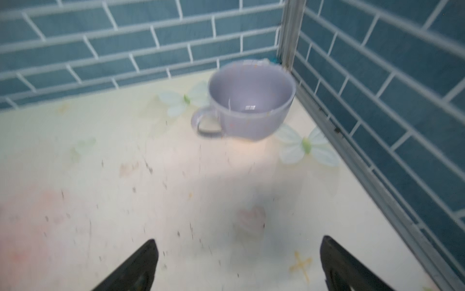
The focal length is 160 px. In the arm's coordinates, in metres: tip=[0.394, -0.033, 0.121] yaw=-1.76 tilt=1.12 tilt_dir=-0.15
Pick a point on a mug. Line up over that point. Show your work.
Mug: at (251, 87)
Going straight down, the gripper lands at: (242, 265)
Error right in the picture ≈ 0.024 m
Error up in the picture ≈ 0.233 m
Picture right, in the arm's axes = (cos(yaw), sin(yaw)) = (cos(-1.76), sin(-1.76)) = (-0.188, -0.982)
Picture up, in the arm's axes = (-sin(yaw), cos(yaw)) = (0.982, -0.188)
Move = error right × picture right + error up × picture up = 0.024 × (-0.188, -0.982) + 0.233 × (0.982, -0.188) = (0.224, -0.067) m
Goal = tip + move = (0.394, -0.033) + (0.224, -0.067) = (0.618, -0.100) m
Length of the move = √(0.224² + (-0.067)²) = 0.234 m
Lined up before the move (within 0.02 m)? 0.234 ≥ 0.02, so no
